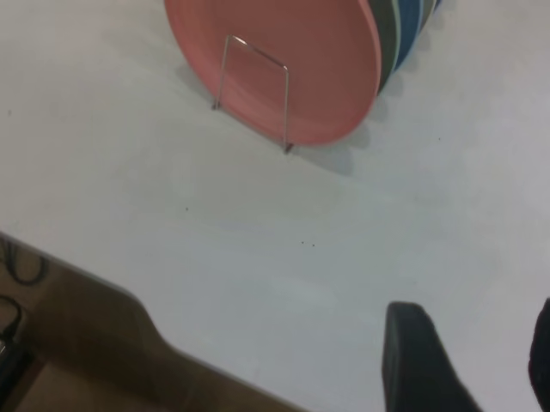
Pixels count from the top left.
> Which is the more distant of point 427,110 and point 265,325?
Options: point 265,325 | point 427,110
point 427,110
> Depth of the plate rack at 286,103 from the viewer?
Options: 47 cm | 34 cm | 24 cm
47 cm
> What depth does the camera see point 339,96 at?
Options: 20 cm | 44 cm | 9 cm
44 cm
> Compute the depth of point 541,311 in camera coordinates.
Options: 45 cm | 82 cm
45 cm
